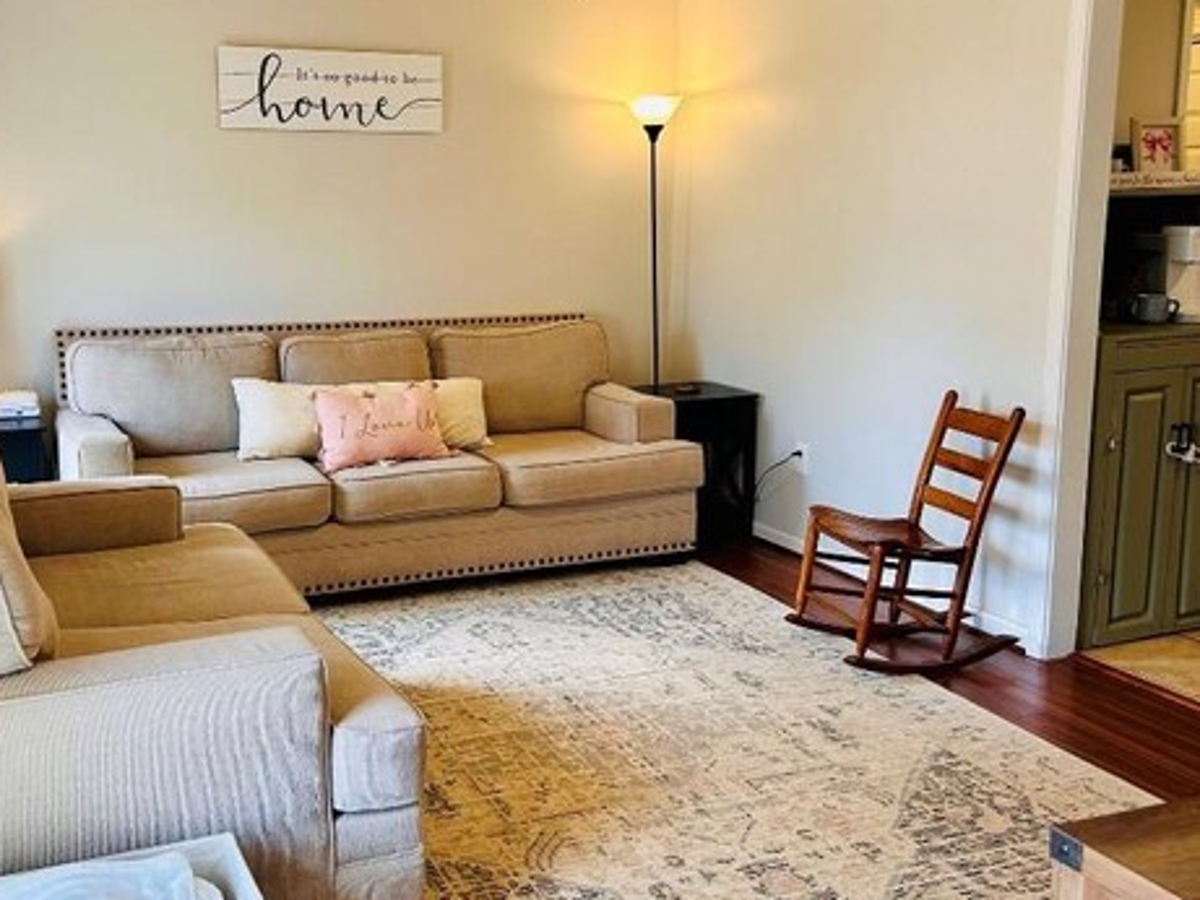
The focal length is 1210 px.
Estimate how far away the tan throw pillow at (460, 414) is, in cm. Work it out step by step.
Endpoints: (460, 376), (460, 450)
Real size ≈ 28.4 cm
Size in the image = 450 − 376 = 74 px
Distance from the camera = focal length × real size ÷ size in the image = 1210 × 28.4 ÷ 74 = 464.4 cm
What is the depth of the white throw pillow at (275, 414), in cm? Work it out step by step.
Endpoints: (237, 420), (317, 420)
Real size ≈ 29.2 cm
Size in the image = 317 − 237 = 80 px
Distance from the camera = focal length × real size ÷ size in the image = 1210 × 29.2 ÷ 80 = 441.6 cm
